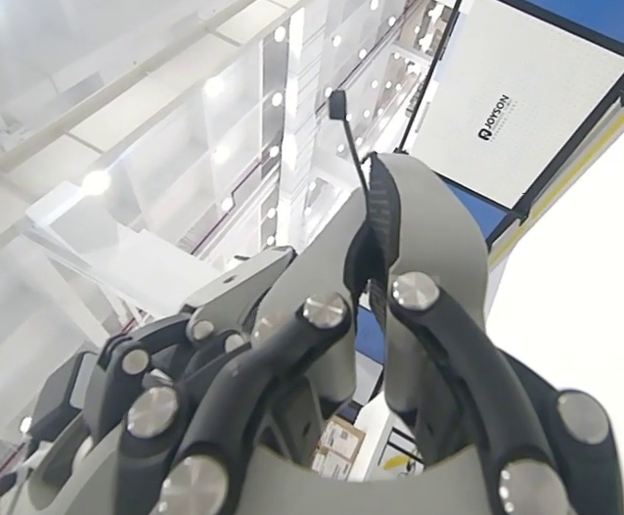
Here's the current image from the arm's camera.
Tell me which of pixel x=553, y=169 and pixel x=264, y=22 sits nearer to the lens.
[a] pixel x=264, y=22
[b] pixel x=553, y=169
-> [b]
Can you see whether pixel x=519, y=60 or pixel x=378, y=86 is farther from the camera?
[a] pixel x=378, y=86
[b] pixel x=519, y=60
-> [a]
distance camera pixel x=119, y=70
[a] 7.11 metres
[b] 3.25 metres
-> [a]
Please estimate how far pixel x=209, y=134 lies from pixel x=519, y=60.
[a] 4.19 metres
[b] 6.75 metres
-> [b]
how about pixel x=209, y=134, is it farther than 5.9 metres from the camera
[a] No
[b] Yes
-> [b]
